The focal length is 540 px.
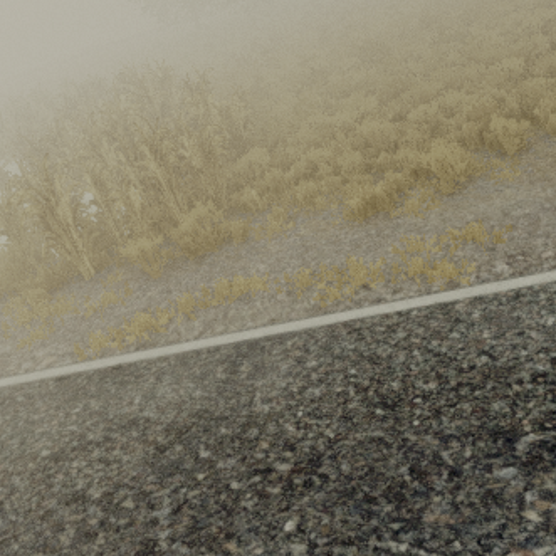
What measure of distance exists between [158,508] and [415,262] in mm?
3349

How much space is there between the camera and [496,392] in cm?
420

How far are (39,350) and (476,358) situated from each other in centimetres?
529

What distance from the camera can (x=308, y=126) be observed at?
10490 millimetres

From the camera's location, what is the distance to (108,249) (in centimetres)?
917

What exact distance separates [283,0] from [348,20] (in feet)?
60.0

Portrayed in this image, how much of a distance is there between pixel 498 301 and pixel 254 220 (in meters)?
4.15

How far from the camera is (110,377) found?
5.83 meters

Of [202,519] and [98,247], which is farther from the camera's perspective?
[98,247]

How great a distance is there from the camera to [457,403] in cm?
422

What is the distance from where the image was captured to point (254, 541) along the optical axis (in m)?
3.80

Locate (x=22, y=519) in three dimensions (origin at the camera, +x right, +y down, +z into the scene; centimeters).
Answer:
(-202, 184, 453)

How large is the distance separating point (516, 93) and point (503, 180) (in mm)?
2885

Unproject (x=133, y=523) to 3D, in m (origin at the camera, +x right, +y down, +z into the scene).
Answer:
(-1.05, 1.70, 4.20)

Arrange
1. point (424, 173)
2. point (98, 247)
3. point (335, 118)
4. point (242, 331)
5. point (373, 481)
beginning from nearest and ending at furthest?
point (373, 481), point (242, 331), point (424, 173), point (98, 247), point (335, 118)

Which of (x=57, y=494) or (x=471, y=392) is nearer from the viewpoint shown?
(x=471, y=392)

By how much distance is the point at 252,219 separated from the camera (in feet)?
27.4

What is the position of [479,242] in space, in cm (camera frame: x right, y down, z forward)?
(221, -44, 610)

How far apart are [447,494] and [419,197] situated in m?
4.46

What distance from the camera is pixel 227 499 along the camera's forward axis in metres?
4.12

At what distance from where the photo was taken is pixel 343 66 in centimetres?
1392

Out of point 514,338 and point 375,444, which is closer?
point 375,444

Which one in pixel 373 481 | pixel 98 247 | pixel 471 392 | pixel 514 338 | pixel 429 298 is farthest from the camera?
pixel 98 247
